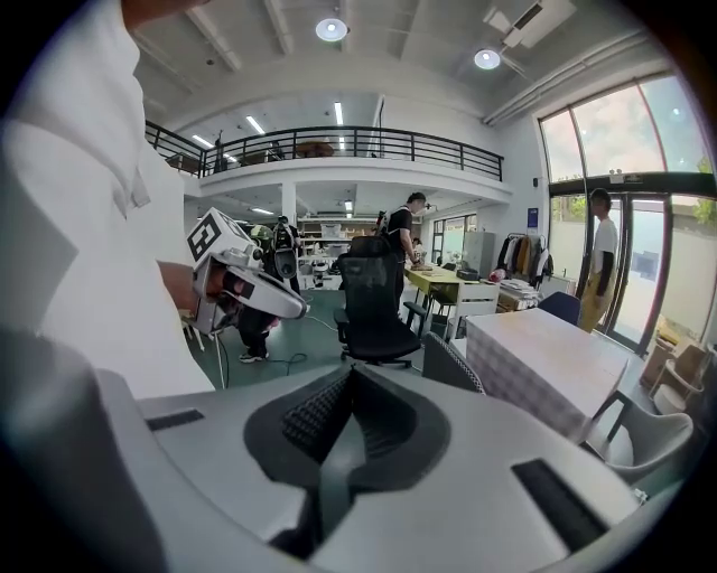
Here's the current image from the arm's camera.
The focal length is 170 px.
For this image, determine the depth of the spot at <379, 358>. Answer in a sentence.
Looking through the camera, the spot at <379, 358> is about 1.03 m away.

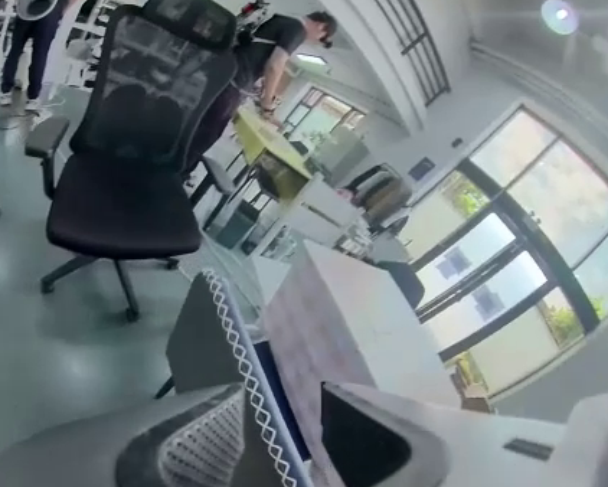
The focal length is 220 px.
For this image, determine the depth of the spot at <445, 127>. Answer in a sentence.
Looking through the camera, the spot at <445, 127> is about 3.70 m away.

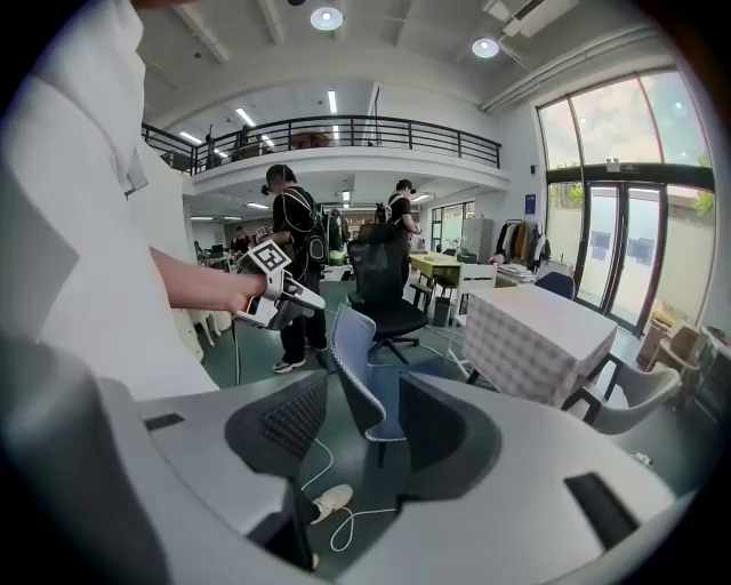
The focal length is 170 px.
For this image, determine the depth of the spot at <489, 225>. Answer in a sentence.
Looking through the camera, the spot at <489, 225> is about 4.07 m away.

